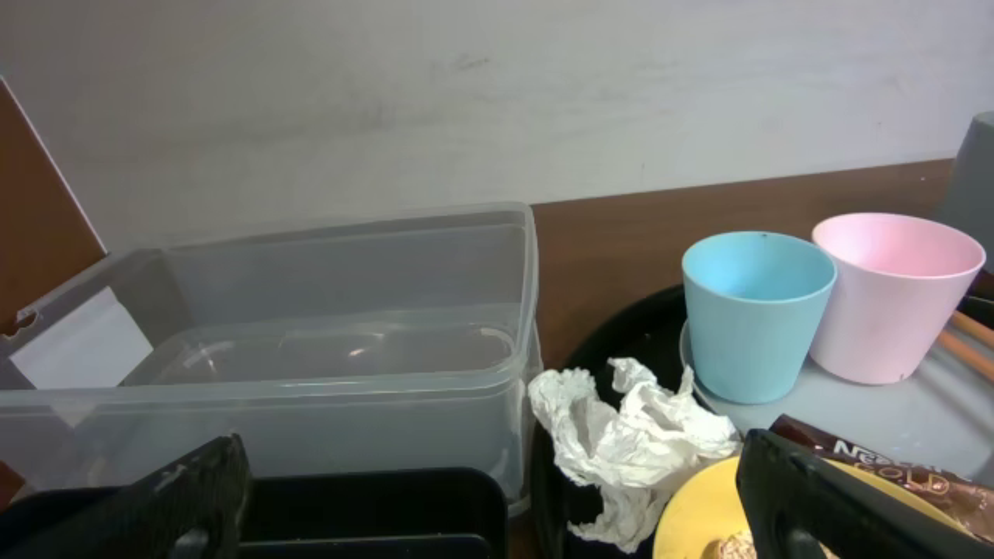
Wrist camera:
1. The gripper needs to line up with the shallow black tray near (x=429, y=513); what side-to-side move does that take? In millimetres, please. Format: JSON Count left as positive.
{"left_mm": 34}
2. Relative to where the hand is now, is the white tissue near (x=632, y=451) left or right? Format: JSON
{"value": "right"}
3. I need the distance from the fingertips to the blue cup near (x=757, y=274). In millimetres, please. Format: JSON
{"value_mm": 263}
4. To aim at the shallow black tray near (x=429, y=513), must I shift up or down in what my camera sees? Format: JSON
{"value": "down"}
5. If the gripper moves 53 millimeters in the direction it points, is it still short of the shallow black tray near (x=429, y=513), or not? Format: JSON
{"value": true}
